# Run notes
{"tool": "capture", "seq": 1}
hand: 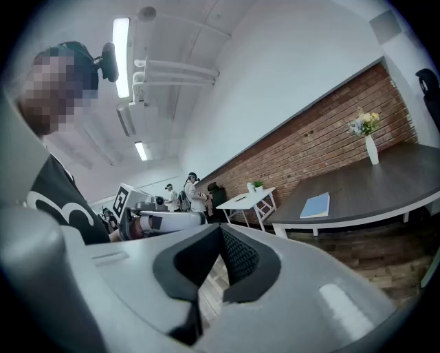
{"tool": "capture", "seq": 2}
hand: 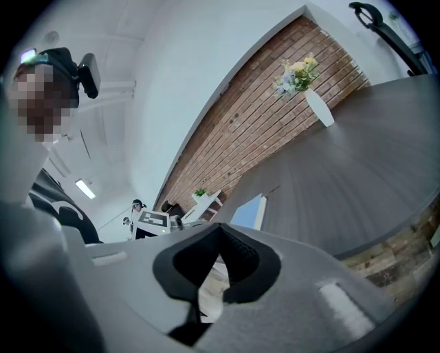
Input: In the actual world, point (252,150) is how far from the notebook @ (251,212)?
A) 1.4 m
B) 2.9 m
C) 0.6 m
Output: C
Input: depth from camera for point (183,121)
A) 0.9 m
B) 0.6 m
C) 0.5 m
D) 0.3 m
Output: A
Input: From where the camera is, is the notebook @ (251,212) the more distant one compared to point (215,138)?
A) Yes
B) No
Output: B
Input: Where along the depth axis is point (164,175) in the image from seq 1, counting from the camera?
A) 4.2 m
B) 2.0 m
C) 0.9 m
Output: A
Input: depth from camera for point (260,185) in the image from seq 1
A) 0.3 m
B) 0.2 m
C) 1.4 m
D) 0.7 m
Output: C
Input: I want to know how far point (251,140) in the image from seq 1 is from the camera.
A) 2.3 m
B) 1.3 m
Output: B
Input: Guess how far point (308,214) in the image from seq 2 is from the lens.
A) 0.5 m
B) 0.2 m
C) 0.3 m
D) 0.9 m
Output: B
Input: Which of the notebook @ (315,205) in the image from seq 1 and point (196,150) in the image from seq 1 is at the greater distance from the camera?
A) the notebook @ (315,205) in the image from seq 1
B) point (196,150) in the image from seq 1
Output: B
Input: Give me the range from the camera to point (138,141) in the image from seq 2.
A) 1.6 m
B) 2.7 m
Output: A
